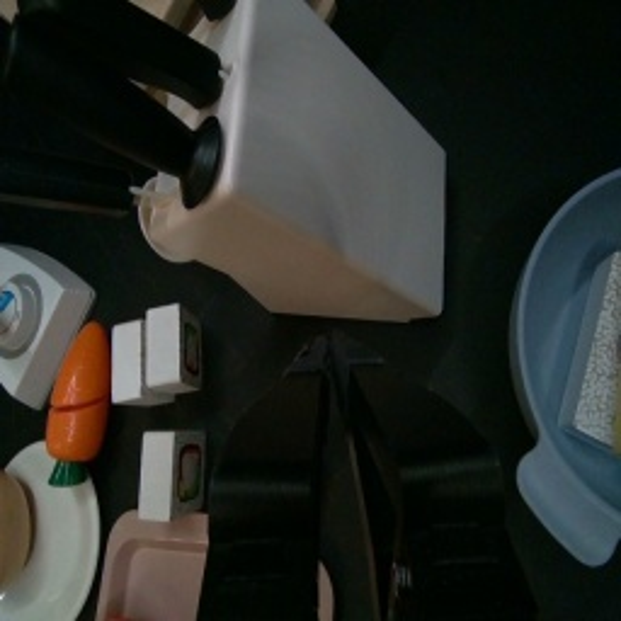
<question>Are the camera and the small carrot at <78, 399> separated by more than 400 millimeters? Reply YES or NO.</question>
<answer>NO</answer>
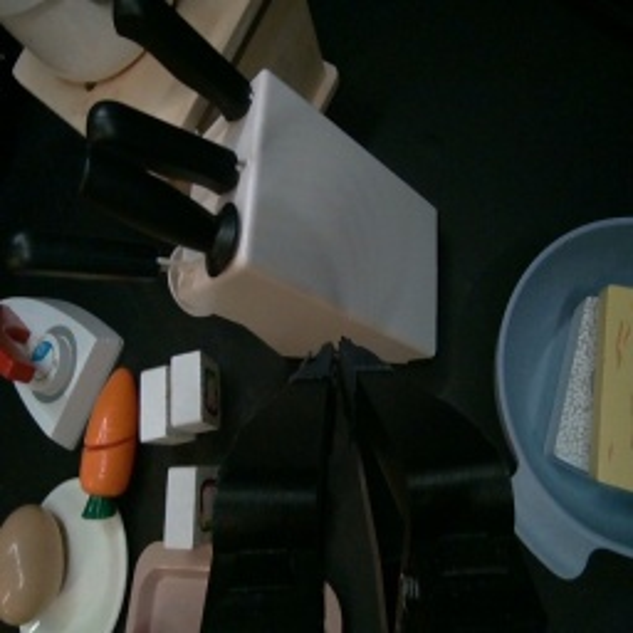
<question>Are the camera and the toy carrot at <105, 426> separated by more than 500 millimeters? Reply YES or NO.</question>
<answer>NO</answer>
